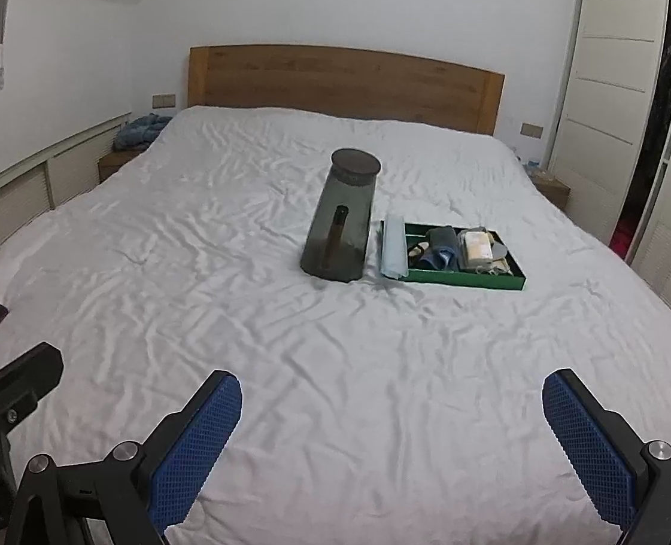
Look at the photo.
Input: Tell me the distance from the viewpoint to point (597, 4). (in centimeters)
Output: Estimated at 126.0 cm.
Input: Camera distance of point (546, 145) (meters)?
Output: Maybe 1.919 m.
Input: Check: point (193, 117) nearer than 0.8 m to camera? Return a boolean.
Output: False
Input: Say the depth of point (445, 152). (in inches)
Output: Maybe 54.6 in.
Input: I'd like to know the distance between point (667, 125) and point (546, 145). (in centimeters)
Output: Straight line: 90.4 cm.
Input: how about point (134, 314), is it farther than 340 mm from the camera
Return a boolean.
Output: True
